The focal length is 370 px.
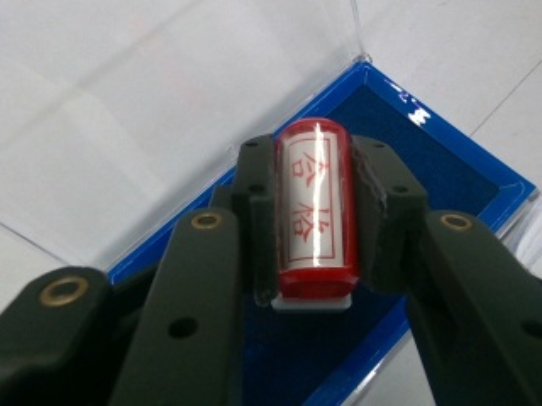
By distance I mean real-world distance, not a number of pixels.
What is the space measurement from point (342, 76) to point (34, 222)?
0.141 meters

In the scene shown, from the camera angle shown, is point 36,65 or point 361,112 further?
point 36,65

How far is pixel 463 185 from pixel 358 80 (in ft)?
0.190

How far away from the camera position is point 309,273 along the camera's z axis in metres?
0.094

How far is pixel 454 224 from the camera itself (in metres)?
0.078

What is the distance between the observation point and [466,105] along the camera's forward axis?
0.157m

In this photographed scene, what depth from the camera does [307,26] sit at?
0.597 ft

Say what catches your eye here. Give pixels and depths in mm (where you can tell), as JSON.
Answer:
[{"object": "red stamp", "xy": [314, 207], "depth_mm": 99}, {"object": "clear lid", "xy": [138, 102]}]

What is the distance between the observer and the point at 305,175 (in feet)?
0.336

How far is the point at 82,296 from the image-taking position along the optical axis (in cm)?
6.2

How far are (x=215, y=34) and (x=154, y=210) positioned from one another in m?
0.096

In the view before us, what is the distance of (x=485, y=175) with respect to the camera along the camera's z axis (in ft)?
0.425

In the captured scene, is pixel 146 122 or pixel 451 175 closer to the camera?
pixel 451 175

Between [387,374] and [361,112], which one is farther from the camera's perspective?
[361,112]

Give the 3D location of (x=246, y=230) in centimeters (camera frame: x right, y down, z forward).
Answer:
(-0.6, 0.6, 8.6)

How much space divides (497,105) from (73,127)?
0.626 feet

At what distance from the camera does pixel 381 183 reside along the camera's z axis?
0.084 metres

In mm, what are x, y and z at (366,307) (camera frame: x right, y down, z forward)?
(31, 34, 118)
